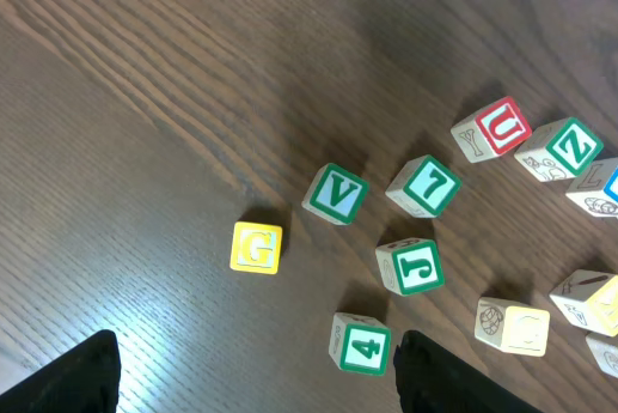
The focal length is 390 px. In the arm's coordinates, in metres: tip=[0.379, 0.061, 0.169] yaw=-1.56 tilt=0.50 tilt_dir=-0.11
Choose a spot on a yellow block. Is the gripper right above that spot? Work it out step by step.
Yellow block: at (256, 247)
Going straight down, the gripper lands at: (236, 273)
Offset right in the image ≈ 0.011 m
Offset up in the image ≈ 0.020 m
Image right, in the arm's axes = (cos(yaw), sin(yaw)) = (cos(-1.56), sin(-1.56)) = (0.011, -1.000)
Image up, in the arm's axes = (-sin(yaw), cos(yaw)) = (1.000, 0.011)
Move = offset right * image right + offset up * image up = 0.011 * (0.011, -1.000) + 0.020 * (1.000, 0.011) = (0.020, -0.011) m
Target = tip + move = (0.379, 0.061) + (0.020, -0.011) = (0.399, 0.050) m
Distance to move = sqrt(0.020^2 + (-0.011)^2) = 0.023 m
Lined up (within 0.02 m)? 0.023 >= 0.02, so no
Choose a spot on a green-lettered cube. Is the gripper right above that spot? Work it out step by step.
Green-lettered cube: at (408, 256)
Going straight down, the gripper lands at: (236, 273)
Offset right in the image ≈ 0.108 m
Offset up in the image ≈ 0.015 m
Image right, in the arm's axes = (cos(yaw), sin(yaw)) = (cos(-1.56), sin(-1.56)) = (0.011, -1.000)
Image up, in the arm's axes = (-sin(yaw), cos(yaw)) = (1.000, 0.011)
Move = offset right * image right + offset up * image up = 0.108 * (0.011, -1.000) + 0.015 * (1.000, 0.011) = (0.016, -0.108) m
Target = tip + move = (0.379, 0.061) + (0.016, -0.108) = (0.395, -0.047) m
Distance to move = sqrt(0.016^2 + (-0.108)^2) = 0.109 m
Lined up (within 0.02 m)? 0.109 >= 0.02, so no
